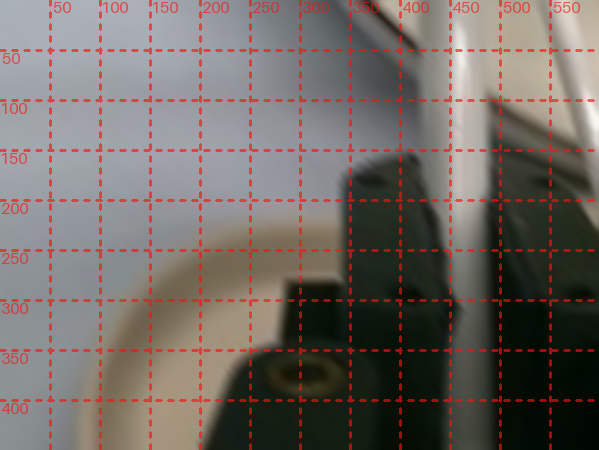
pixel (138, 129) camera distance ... 17.2cm.
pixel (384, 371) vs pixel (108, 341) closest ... Pixel (384, 371).
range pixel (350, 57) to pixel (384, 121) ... 1.5cm.
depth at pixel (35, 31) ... 17.5cm.
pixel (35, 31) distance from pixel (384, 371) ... 12.4cm.
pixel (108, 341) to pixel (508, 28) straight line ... 10.4cm.
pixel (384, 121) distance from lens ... 18.2cm.
